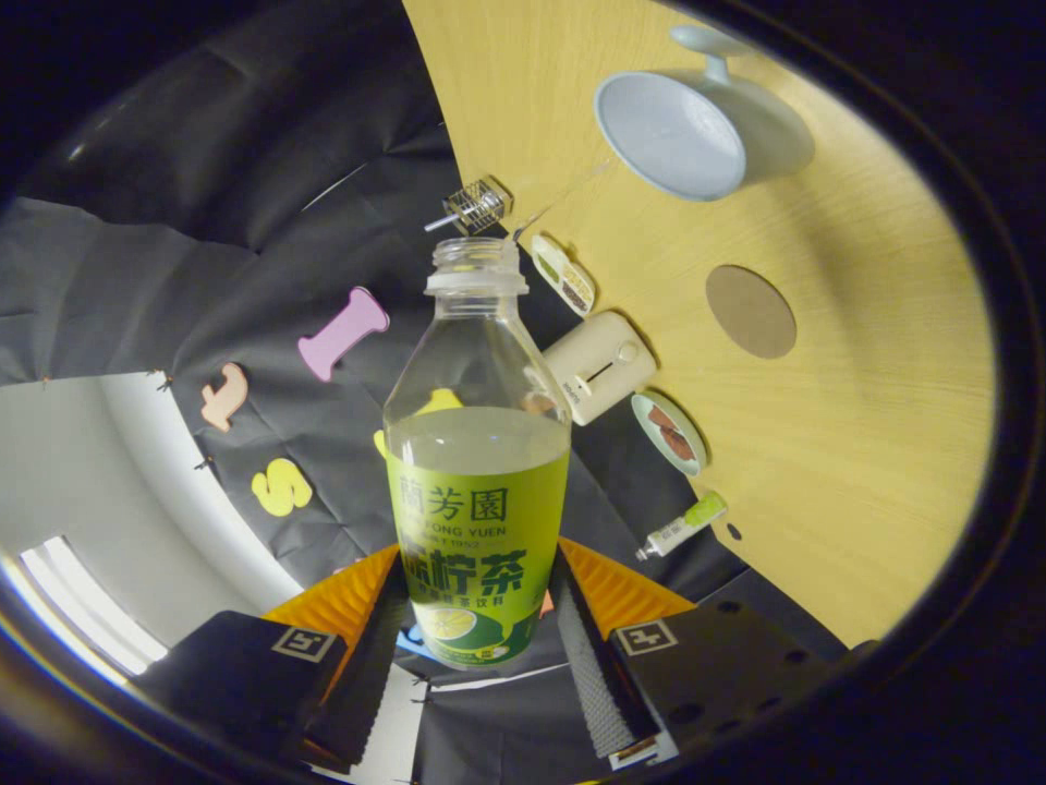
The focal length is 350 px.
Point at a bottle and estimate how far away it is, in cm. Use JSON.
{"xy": [476, 415], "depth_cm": 8.9}
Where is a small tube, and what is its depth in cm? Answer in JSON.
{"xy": [709, 508], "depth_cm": 54.4}
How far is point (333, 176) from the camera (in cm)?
72.0
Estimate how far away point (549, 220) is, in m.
0.542
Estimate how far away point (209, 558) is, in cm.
106.1
